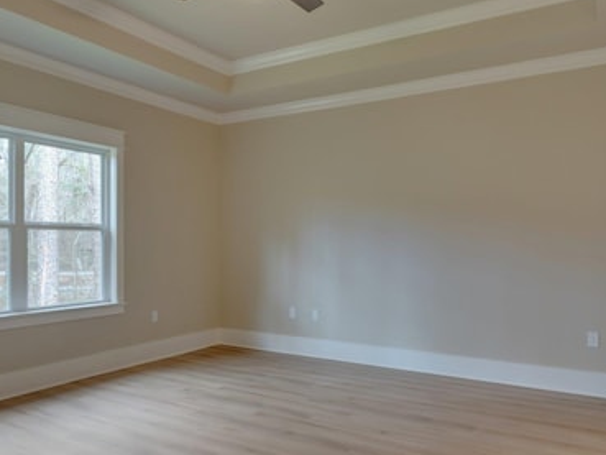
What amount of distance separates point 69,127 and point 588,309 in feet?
15.1

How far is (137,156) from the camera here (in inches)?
199

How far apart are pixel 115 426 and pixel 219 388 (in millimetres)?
1048

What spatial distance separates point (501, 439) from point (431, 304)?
1702 mm

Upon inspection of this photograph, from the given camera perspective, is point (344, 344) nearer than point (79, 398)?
No

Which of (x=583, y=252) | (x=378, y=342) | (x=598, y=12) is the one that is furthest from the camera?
(x=378, y=342)

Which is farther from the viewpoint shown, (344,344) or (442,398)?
(344,344)

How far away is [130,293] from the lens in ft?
16.3

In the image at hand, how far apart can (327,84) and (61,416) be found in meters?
3.60

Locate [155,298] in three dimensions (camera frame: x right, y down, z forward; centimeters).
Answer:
(-156, 74, 524)

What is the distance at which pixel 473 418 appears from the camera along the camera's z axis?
11.7ft

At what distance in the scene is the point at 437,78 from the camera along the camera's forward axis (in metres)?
4.75

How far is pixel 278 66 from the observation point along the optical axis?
4935 mm

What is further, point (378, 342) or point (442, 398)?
point (378, 342)

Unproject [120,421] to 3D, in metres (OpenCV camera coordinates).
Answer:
(-1.25, 1.33, 3.38)

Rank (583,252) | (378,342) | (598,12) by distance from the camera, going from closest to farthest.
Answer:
(598,12) → (583,252) → (378,342)

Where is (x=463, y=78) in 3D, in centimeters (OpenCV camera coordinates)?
(142, -133, 466)

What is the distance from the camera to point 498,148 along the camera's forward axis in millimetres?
4558

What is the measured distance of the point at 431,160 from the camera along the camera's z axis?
4853 millimetres

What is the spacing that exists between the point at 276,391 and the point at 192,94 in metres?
3.03

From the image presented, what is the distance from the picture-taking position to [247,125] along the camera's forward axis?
5947mm

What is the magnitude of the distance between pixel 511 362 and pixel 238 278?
119 inches

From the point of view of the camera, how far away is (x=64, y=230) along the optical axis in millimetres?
4451
